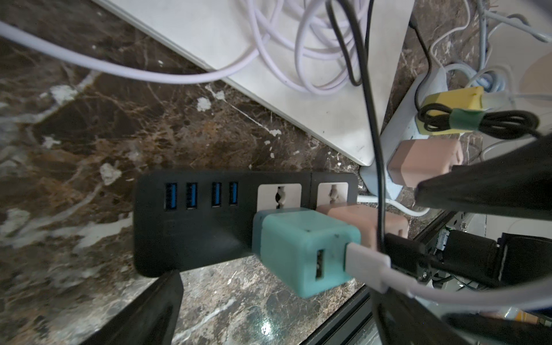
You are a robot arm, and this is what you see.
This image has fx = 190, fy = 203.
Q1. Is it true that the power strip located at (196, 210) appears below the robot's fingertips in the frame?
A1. no

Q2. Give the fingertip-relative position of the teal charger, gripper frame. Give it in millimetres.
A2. 12 millimetres right, 26 millimetres up, 0 millimetres back

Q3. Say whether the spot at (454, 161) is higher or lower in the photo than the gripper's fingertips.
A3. higher

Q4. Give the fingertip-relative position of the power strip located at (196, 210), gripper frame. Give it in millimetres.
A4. 39 millimetres left, 28 millimetres up, 16 millimetres forward

